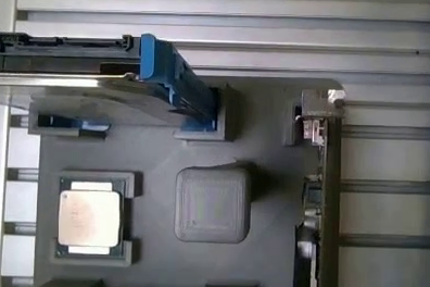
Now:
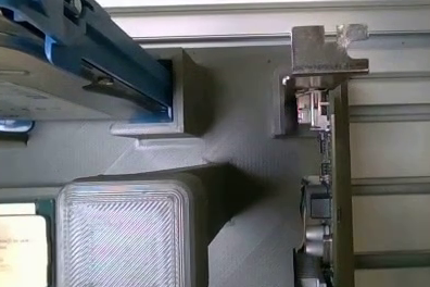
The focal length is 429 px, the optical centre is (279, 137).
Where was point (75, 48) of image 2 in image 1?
[179, 93]
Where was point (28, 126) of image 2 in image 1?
[106, 127]
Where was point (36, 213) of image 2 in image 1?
[112, 190]
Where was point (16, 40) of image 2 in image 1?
[153, 91]
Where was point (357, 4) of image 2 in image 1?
[353, 50]
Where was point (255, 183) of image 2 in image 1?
[270, 177]
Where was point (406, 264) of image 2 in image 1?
[378, 244]
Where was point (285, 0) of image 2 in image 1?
[299, 43]
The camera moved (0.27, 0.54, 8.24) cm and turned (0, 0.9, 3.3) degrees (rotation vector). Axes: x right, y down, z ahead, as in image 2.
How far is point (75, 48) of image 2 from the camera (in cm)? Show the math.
Same point in image 1: (179, 93)
Lens distortion: small
With the camera's turn undone = (179, 93) rotated by (0, -0.9, -3.3) degrees = (169, 99)
Shift in x = 169 - 75 = 94 px
Pixels from centre = 169 - 279 = -110 px
Depth = (focal length · move right - pixels from centre · move ahead) / shift = (429 · 0.27 - (-110) · 8.24) / 94 = (115.83 - (-906.4)) / 94 = 1022.23 / 94 = 10.9 cm
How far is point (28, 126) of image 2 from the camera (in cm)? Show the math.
Same point in image 1: (106, 127)
Lens distortion: small
With the camera's turn undone = (106, 127) rotated by (0, -0.9, -3.3) degrees = (98, 137)
Shift in x = 98 - 28 = 70 px
Pixels from centre = 98 - 279 = -181 px
Depth = (focal length · move right - pixels from centre · move ahead) / shift = (429 · 0.27 - (-181) · 8.24) / 70 = (115.83 - (-1491.44)) / 70 = 1607.27 / 70 = 23.0 cm
